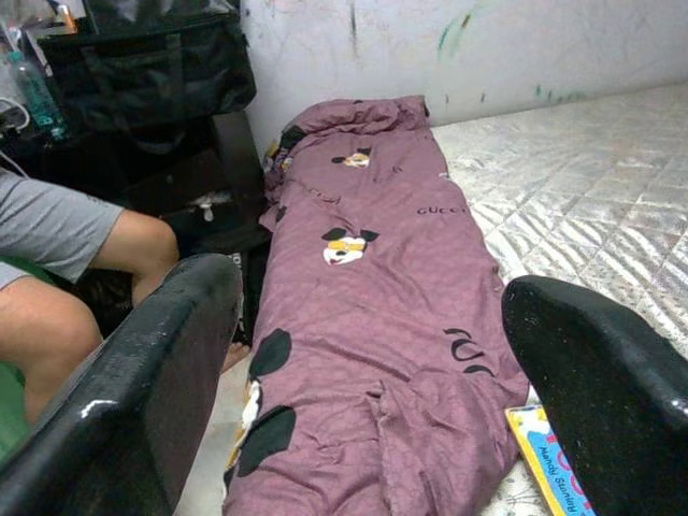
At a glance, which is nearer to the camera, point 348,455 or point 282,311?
point 348,455

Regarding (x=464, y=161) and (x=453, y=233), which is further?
(x=464, y=161)

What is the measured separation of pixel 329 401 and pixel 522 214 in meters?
0.571

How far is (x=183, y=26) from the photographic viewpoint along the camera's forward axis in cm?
95.9

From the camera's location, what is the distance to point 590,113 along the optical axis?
1287 millimetres

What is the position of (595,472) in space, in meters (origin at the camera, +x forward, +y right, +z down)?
(0.071, 0.041, 0.035)

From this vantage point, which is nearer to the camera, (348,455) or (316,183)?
(348,455)

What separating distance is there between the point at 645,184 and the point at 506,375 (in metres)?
0.624

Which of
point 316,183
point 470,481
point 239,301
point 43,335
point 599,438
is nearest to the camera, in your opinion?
point 599,438

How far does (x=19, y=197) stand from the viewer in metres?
0.843

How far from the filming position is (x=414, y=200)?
38.40 inches

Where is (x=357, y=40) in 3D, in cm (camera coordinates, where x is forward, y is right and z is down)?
(132.8, 3.1, -67.0)

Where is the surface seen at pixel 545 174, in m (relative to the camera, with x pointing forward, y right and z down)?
(1.012, 0.462, -0.197)

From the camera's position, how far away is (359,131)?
1360 millimetres

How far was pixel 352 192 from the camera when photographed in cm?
106.8

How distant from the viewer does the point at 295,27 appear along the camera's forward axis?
1.311 meters

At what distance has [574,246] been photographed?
76.8 cm

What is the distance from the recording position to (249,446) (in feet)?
1.794

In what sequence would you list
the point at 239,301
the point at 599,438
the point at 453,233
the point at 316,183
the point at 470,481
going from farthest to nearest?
the point at 316,183 > the point at 453,233 > the point at 470,481 > the point at 239,301 > the point at 599,438

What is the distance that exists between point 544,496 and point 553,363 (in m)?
0.435

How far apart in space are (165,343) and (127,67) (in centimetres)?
111.8

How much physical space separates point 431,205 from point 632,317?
88.8 cm
